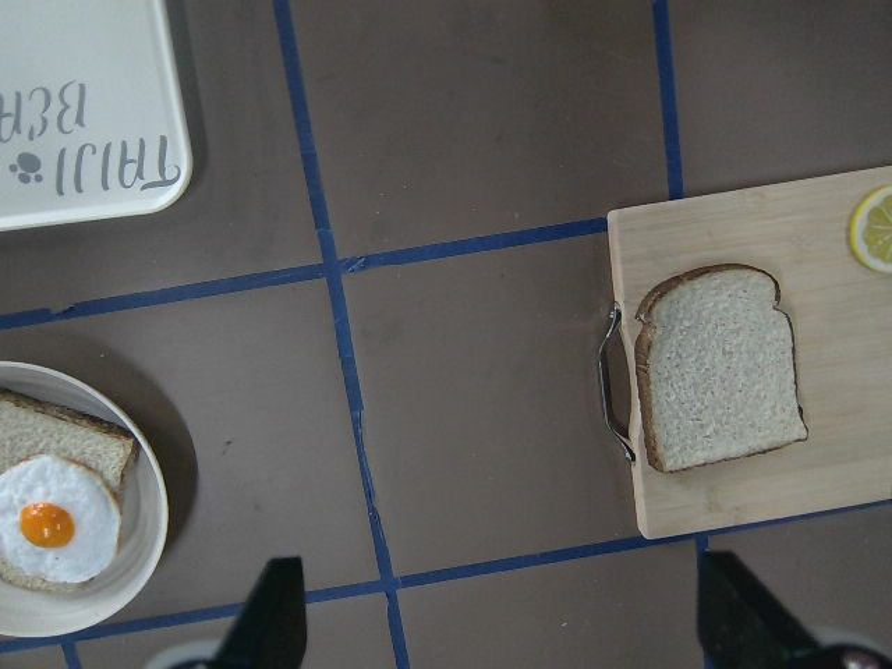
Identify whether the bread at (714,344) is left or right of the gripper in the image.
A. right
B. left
A
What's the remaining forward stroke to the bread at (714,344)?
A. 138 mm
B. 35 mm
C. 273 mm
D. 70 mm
C
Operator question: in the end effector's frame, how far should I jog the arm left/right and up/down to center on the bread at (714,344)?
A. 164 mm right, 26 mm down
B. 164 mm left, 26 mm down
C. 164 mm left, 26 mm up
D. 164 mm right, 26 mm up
D
